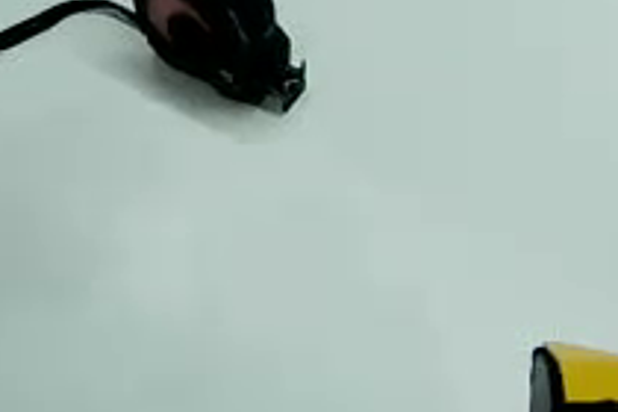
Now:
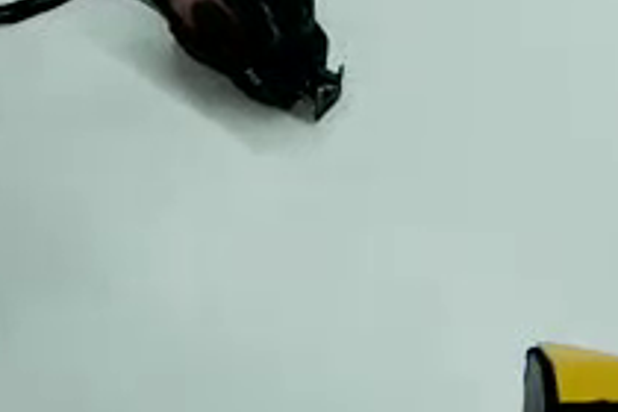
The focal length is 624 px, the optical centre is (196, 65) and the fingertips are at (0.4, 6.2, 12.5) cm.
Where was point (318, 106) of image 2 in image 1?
[286, 99]
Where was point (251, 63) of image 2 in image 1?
[224, 65]
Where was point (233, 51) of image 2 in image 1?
[208, 57]
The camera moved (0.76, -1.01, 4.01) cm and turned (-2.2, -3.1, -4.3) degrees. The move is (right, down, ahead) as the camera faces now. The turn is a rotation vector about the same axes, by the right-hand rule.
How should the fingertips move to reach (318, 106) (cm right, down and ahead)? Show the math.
In image 1: (286, 99)
Lens distortion: small
Without the rotation = (286, 99) rotated by (2.2, 3.1, 4.3) degrees = (319, 83)
Shift in y = 83 - 106 = -23 px
Pixels from centre = 83 - 65 = 18 px
Depth = (focal length * move down - pixels from centre * move ahead) / shift = (624 * (-1.01) - 18 * 4.01) / (-23) = (-630.24 - 72.18) / (-23) = -702.42 / (-23) = 30.5 cm
Right of the camera = (x - centre x) * depth / focal length = (318 - 196) * 30.5 / 624 = 6.0 cm
Down from the camera = (y - centre y) * depth / focal length = (106 - 65) * 30.5 / 624 = 2.0 cm
From the fingertips = (right, down, depth) - fingertips = (6.0, 2.0, 30.5) - (0.4, 6.2, 12.5) = (5.6, -4.2, 18.0) cm
Would the fingertips close on that exact spot? no
